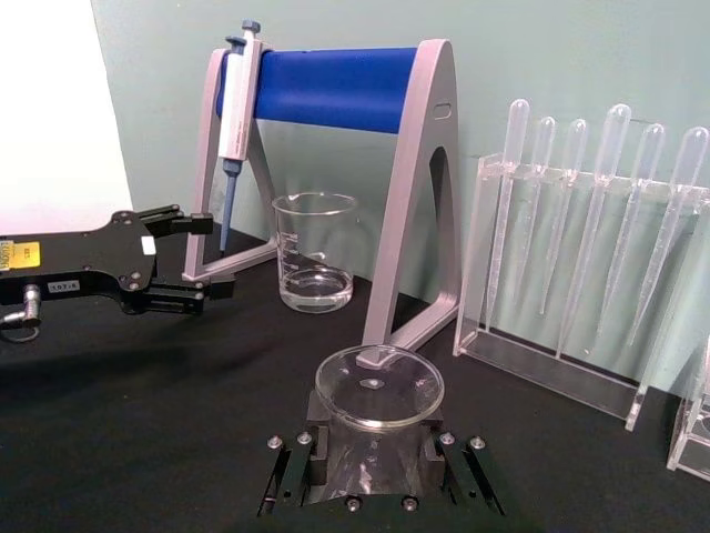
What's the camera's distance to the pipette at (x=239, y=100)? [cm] 43.9
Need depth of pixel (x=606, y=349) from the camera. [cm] 39.6
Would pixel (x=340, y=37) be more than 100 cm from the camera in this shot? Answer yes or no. No.
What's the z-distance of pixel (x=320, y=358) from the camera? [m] 0.411
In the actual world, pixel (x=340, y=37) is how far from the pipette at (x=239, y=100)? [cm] 14.3
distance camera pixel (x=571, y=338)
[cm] 41.4
